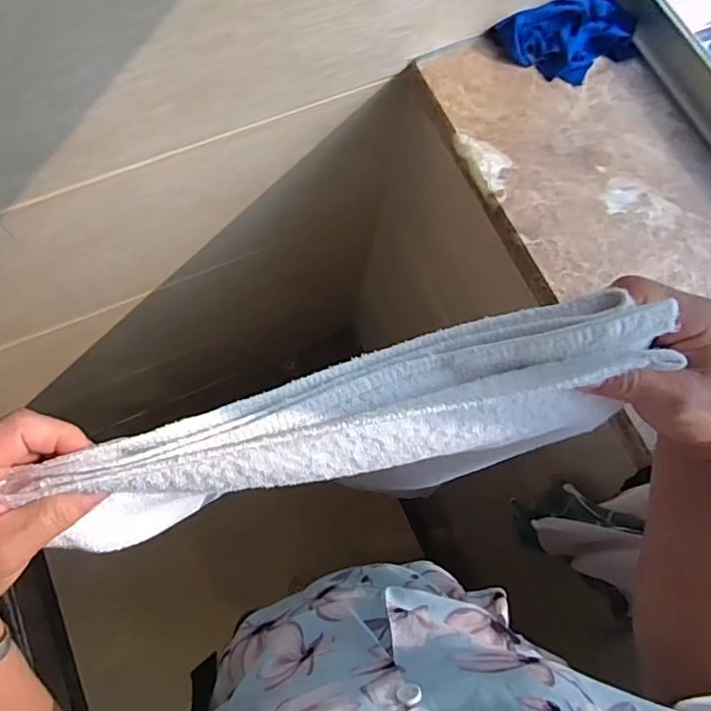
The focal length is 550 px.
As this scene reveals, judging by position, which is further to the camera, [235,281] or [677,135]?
[235,281]

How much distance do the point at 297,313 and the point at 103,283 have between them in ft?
2.204

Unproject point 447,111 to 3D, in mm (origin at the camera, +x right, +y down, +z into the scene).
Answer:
(121, -330, 792)

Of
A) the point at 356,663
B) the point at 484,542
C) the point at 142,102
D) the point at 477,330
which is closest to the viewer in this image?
the point at 477,330

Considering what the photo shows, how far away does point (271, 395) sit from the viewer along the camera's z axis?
0.941ft

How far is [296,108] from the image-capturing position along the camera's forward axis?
0.793 meters

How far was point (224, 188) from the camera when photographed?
895 mm

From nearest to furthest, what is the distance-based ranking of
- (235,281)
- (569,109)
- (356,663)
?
(356,663), (569,109), (235,281)

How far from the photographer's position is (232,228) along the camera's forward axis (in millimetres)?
1407

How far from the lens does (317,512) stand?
5.147ft

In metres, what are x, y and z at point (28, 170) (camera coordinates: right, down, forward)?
(-0.430, -0.242, 0.699)

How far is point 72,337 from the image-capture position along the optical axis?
1.147 metres

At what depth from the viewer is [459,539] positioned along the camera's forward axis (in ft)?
4.967

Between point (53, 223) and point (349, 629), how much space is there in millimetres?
717

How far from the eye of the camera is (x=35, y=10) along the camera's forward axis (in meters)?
0.531

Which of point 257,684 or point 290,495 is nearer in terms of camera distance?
point 257,684

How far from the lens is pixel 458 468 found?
0.574 metres

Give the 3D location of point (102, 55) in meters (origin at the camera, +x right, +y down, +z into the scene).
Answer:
(-0.280, -0.328, 0.603)

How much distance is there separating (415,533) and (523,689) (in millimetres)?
1328

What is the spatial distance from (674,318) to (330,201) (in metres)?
1.197

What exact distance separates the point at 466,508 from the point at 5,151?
1181mm

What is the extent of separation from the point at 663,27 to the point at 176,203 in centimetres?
73.5

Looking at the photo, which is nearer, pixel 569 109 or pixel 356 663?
pixel 356 663
